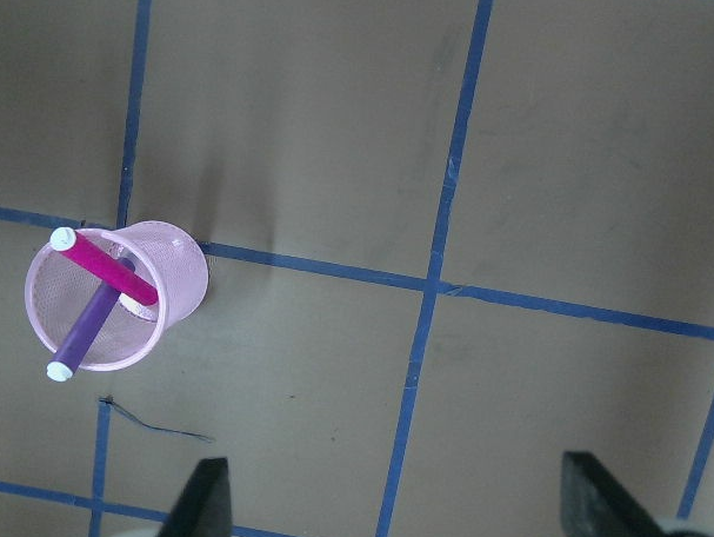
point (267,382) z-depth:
444 millimeters
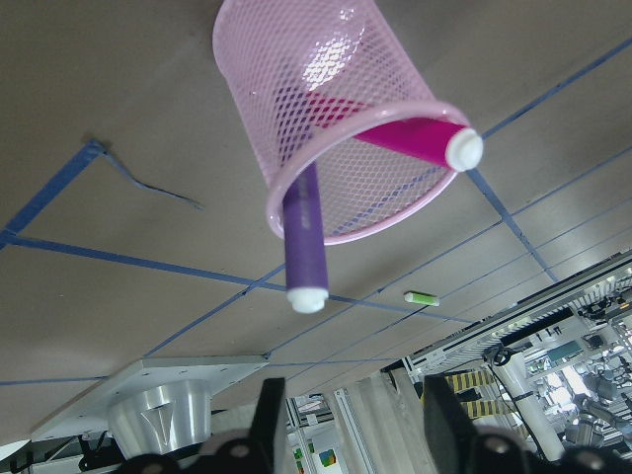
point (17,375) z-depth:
469 millimeters
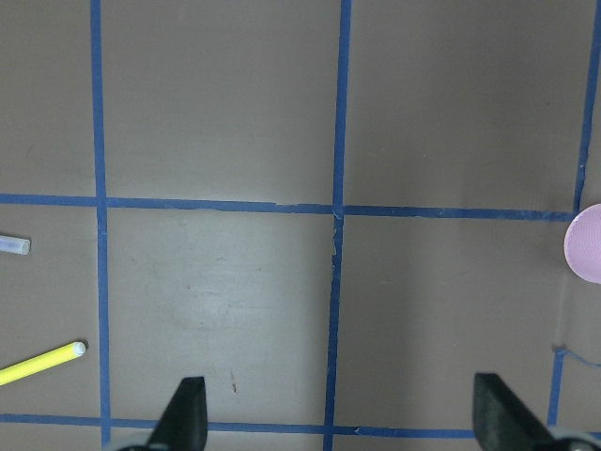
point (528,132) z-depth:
431 millimeters
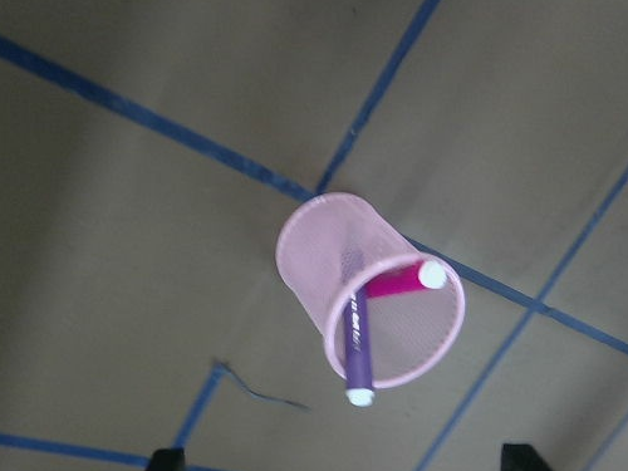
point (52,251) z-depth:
360 millimeters
